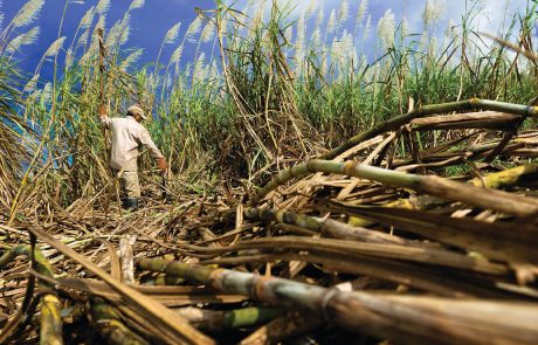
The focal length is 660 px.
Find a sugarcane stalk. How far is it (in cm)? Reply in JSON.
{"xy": [324, 226], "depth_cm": 275.2}
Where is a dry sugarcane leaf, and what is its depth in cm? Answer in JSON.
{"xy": [467, 121], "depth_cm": 323.8}
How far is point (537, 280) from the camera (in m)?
2.379
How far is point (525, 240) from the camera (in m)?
2.369
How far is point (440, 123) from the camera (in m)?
3.303
